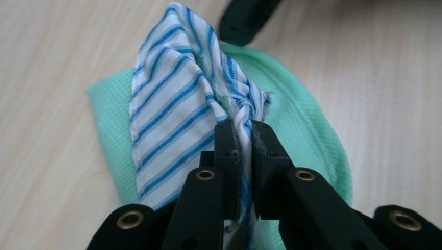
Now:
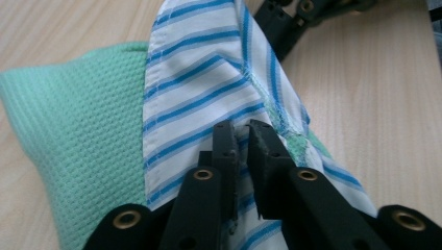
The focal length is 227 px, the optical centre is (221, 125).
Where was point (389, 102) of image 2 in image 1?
[410, 77]
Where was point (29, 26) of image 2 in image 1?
[120, 26]
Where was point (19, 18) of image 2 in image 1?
[112, 21]
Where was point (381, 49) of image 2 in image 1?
[406, 31]
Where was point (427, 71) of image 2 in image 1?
out of view
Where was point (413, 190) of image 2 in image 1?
[425, 147]
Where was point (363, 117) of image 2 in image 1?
[384, 89]
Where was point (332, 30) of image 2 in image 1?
[360, 16]
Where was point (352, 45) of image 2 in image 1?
[379, 28]
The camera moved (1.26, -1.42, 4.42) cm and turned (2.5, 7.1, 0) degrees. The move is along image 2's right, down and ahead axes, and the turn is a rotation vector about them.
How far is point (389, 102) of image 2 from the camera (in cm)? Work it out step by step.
In image 1: (410, 77)
Lens distortion: small
With the camera's turn undone = (410, 77) rotated by (-2.5, -7.1, 0) degrees = (365, 91)
Parallax in x = 365 − 389 = -24 px
Pixels from centre = 365 − 221 = 144 px
Depth = (focal length × move right − pixels from centre × move ahead) ÷ parallax = (227 × 1.26 − 144 × 4.42) ÷ (-24) = (286.02 − 636.48) ÷ (-24) = -350.46 ÷ (-24) = 14.6 cm
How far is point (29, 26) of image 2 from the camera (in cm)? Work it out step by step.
In image 1: (120, 26)
Lens distortion: small
With the camera's turn undone = (120, 26) rotated by (-2.5, -7.1, 0) degrees = (86, 32)
Parallax in x = 86 − 29 = 57 px
Pixels from centre = 86 − 221 = -135 px
Depth = (focal length × move right − pixels from centre × move ahead) ÷ parallax = (227 × 1.26 − (-135) × 4.42) ÷ 57 = (286.02 − (-596.7)) ÷ 57 = 882.72 ÷ 57 = 15.5 cm
